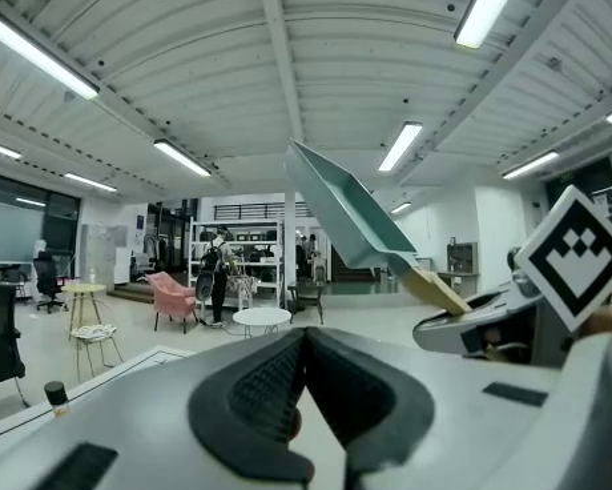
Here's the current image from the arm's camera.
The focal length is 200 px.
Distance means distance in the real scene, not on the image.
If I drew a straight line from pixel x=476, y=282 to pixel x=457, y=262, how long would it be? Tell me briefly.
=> Estimated: 0.68 m.
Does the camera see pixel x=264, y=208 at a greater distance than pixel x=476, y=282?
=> Yes.
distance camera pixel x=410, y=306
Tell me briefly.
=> It's 3.95 m away.
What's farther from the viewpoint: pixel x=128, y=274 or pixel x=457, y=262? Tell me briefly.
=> It would be pixel x=128, y=274.
